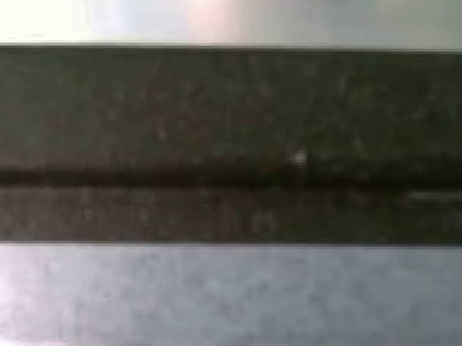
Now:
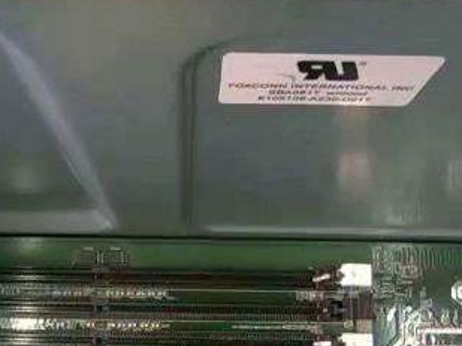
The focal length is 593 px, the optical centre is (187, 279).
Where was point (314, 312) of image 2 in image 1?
out of view
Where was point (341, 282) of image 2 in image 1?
out of view
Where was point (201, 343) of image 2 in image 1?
out of view
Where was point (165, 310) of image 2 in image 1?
out of view
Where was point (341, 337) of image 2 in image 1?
out of view
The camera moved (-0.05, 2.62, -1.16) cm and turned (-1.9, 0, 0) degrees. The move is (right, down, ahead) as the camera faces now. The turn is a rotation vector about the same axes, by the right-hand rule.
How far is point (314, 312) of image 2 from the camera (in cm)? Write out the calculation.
Same point in image 1: out of view, so can't triangulate
Depth by eye: about 18.8 cm
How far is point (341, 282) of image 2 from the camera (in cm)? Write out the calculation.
Same point in image 1: out of view, so can't triangulate
Depth by eye: about 17.8 cm
